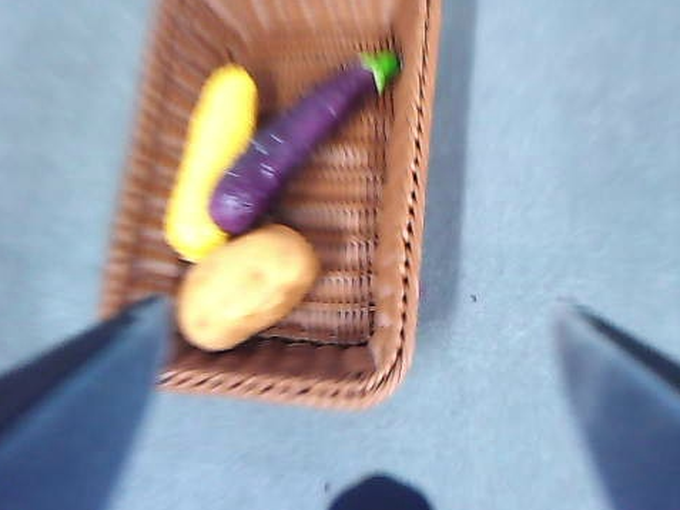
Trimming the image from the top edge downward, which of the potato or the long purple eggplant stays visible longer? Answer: the potato
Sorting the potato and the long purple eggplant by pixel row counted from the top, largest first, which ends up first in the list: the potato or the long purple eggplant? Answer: the potato
